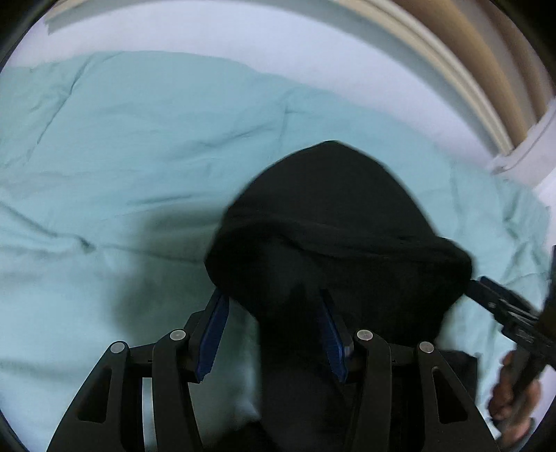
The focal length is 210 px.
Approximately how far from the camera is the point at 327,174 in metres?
0.173

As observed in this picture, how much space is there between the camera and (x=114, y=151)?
165mm

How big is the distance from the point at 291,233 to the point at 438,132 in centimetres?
57.8

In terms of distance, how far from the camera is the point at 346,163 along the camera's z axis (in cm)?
18.8

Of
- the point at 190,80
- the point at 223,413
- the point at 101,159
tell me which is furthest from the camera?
the point at 190,80

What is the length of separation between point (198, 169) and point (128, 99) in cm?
15.8

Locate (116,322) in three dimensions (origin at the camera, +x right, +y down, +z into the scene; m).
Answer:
(-0.121, 0.067, 0.119)

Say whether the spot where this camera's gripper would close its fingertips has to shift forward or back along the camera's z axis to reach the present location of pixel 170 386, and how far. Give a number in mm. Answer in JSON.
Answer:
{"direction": "back", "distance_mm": 86}

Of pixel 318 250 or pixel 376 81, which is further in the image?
pixel 376 81

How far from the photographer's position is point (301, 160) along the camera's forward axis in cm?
17.7

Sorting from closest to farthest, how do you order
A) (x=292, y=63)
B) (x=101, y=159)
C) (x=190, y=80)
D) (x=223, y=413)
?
(x=223, y=413) < (x=101, y=159) < (x=190, y=80) < (x=292, y=63)

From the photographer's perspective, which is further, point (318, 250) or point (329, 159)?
point (329, 159)

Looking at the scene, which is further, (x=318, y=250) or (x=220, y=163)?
(x=220, y=163)

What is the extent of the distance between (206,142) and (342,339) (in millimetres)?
213

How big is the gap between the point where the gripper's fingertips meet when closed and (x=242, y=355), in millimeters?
62

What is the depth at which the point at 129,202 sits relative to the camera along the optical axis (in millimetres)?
158

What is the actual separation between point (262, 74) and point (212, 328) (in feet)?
1.138

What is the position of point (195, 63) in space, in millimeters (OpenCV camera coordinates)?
(-122, -265, 233)

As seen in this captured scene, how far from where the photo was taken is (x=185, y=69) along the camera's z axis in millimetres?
222

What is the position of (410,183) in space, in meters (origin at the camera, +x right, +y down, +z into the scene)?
(0.213, -0.081, 0.279)

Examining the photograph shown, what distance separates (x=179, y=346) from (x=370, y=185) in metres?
0.195

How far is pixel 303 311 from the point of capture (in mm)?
119

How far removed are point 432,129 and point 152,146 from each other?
60.3cm

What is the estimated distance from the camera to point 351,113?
28.1 centimetres

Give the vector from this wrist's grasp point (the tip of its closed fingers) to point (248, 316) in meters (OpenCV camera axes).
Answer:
(-0.019, 0.027, 0.019)

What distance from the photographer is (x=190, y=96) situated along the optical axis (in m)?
0.210

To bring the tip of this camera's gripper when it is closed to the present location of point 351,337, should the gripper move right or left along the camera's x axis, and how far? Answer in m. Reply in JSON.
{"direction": "right", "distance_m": 0.031}
